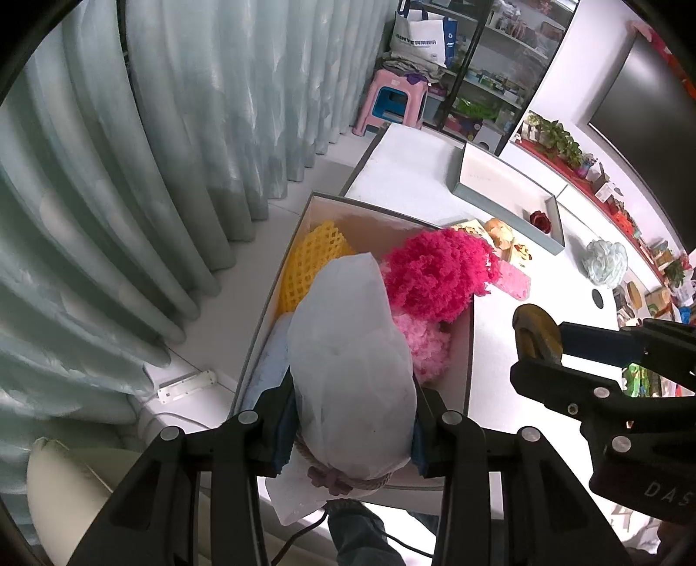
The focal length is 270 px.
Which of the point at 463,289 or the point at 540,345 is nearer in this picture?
the point at 540,345

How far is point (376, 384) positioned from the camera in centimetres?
7.9

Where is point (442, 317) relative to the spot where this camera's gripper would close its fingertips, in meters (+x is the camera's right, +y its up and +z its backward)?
(0.087, 0.015, -0.108)

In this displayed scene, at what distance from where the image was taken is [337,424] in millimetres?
80

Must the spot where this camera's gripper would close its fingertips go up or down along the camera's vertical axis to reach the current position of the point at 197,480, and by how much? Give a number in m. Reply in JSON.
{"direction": "down", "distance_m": 0.022}

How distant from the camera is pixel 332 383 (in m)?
0.08

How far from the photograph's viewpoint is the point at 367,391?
0.08 metres

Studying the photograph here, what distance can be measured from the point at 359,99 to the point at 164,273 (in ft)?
4.41

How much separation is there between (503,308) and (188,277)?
2.771 feet

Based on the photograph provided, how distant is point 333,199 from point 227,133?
518 mm

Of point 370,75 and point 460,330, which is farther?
point 370,75

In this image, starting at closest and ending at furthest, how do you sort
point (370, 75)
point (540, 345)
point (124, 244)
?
1. point (540, 345)
2. point (124, 244)
3. point (370, 75)

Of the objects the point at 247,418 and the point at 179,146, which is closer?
the point at 247,418

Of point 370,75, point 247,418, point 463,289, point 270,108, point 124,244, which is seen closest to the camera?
point 247,418

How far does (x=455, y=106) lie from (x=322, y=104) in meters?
0.91

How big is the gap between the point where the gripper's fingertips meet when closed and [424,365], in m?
0.15

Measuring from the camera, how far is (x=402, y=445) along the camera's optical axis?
0.264ft

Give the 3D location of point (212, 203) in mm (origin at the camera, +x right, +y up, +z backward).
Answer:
(-419, 284, -721)

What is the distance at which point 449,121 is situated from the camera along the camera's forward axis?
1390mm

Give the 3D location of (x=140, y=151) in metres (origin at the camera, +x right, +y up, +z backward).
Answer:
(-0.385, 0.267, -0.330)

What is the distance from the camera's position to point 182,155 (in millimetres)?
451

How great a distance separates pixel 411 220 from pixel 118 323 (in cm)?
70.0

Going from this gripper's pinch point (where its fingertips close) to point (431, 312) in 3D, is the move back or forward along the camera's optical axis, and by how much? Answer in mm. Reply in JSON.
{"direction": "forward", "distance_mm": 102}

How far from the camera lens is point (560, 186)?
1.27 m

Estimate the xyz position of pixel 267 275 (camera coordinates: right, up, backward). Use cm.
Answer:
(-28.7, 7.2, -92.5)

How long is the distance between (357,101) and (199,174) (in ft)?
3.69

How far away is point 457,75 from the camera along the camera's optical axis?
1.05 meters
